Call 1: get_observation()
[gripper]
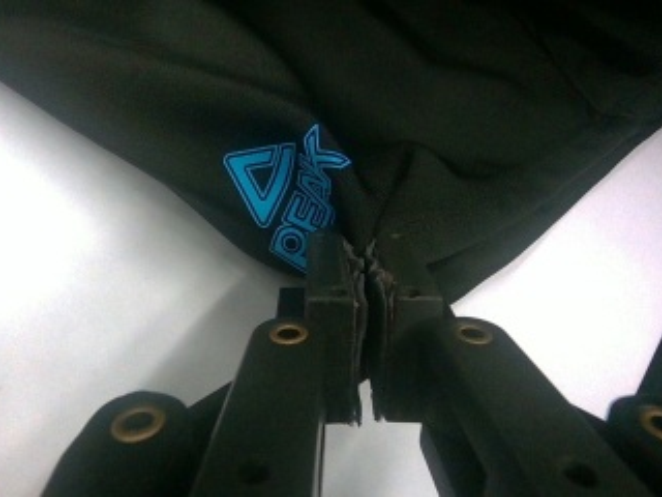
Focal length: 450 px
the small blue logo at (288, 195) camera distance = 11.8 centimetres
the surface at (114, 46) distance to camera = 12.6 centimetres
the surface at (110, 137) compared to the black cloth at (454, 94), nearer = The surface at (110, 137)
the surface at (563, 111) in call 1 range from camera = 17.7 centimetres
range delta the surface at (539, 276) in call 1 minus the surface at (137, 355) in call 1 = 3.3 centimetres
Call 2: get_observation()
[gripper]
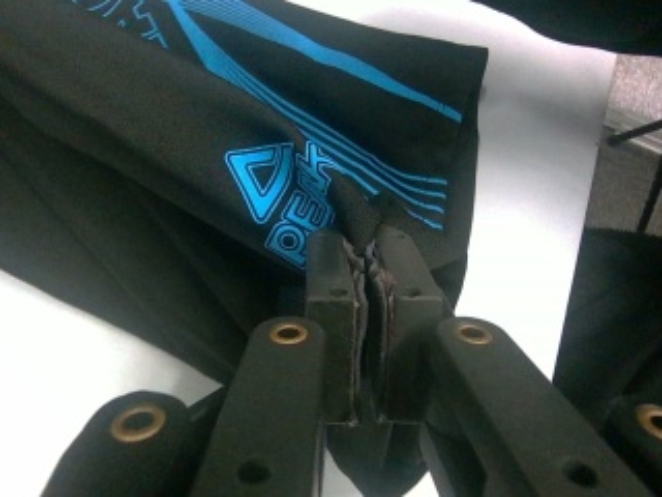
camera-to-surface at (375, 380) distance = 8.7 centimetres
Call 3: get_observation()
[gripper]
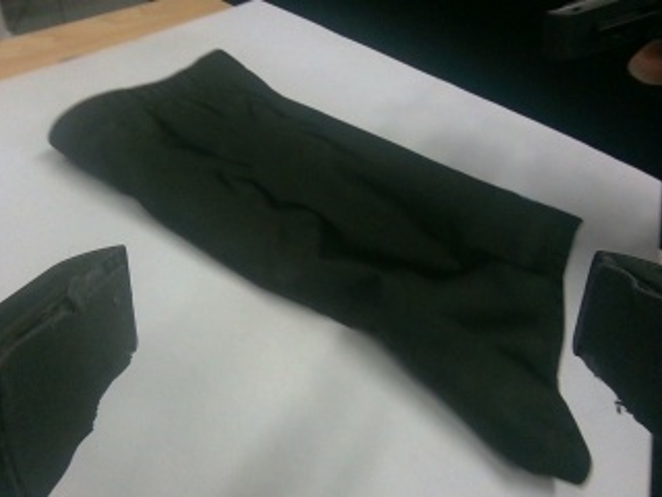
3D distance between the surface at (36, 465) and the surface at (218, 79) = 34.6 centimetres
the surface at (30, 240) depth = 24.5 centimetres
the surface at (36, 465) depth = 6.1 centimetres
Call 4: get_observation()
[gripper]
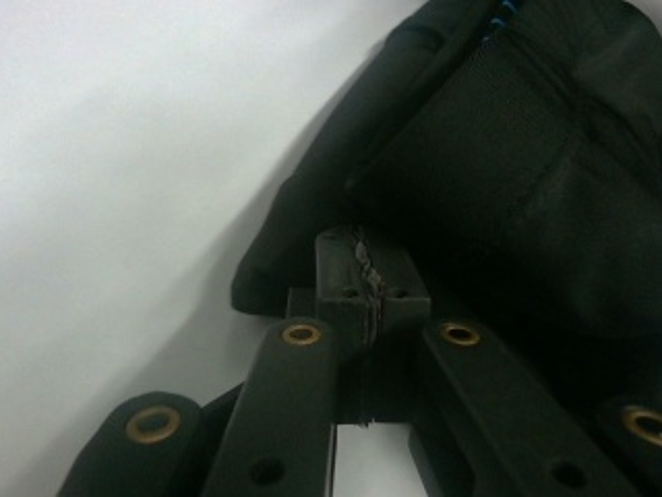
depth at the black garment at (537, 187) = 10.2 centimetres
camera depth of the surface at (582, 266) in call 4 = 10.5 centimetres
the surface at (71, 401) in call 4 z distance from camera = 10.1 centimetres
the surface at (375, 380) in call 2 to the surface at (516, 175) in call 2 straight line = 20.0 centimetres
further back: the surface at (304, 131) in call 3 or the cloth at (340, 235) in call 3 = The surface at (304, 131) in call 3
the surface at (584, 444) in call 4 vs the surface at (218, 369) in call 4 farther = The surface at (218, 369) in call 4
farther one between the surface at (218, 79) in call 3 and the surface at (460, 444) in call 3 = The surface at (218, 79) in call 3
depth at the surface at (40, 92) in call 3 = 34.0 centimetres
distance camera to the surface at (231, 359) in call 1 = 12.6 centimetres
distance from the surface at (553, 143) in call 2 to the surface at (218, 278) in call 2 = 20.6 centimetres
